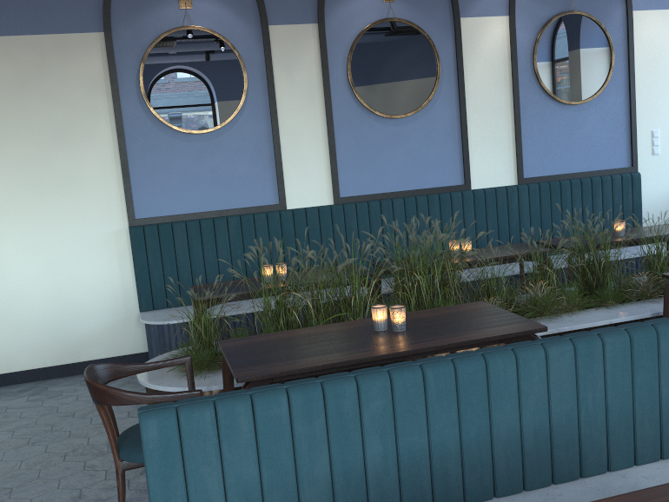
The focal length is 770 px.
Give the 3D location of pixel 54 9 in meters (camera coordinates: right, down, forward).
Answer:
(-2.14, -1.85, 5.98)

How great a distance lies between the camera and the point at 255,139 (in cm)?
647

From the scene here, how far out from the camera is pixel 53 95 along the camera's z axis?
6.05 meters

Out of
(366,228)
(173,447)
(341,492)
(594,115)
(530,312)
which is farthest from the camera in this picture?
(594,115)

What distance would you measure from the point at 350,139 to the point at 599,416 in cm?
441

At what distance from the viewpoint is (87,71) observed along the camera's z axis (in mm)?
6087

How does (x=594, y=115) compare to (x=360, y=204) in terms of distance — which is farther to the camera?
(x=594, y=115)

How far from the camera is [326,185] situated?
6.67 metres

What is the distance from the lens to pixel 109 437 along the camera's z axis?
3310mm

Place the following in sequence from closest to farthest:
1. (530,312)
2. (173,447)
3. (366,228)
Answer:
(173,447)
(530,312)
(366,228)

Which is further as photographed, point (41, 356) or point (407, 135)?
point (407, 135)

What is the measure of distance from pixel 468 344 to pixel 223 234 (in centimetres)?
340

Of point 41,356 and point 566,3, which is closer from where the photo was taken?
point 41,356

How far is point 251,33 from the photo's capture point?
6371mm

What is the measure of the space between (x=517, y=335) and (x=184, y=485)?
1.78m

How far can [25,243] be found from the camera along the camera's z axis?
6.12 metres

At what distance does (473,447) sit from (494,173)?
4859mm

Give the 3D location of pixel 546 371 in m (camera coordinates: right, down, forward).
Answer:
(0.71, 0.40, 2.56)

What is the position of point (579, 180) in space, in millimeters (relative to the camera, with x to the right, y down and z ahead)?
(2317, -671, 7221)

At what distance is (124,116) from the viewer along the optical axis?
620 cm

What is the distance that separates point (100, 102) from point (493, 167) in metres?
3.46

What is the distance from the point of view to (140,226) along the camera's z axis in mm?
6266

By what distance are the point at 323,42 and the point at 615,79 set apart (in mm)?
2885
